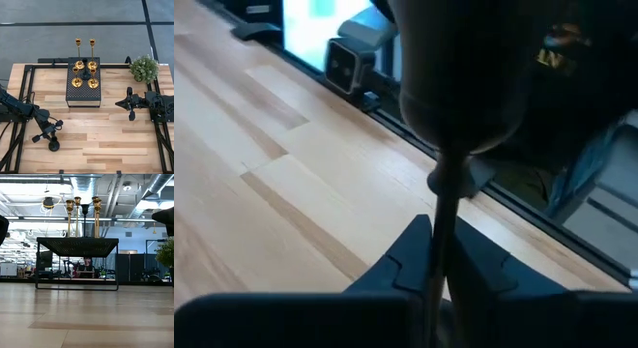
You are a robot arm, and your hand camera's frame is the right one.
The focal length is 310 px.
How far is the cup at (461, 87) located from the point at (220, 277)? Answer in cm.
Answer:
roughly 18.6 cm
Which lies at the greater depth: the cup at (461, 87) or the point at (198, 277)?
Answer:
the point at (198, 277)
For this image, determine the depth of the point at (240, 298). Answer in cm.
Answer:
roughly 3.6 cm
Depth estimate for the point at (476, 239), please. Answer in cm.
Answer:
roughly 8.3 cm
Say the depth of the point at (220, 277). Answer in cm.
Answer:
roughly 18.4 cm
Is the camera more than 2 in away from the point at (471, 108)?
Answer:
yes
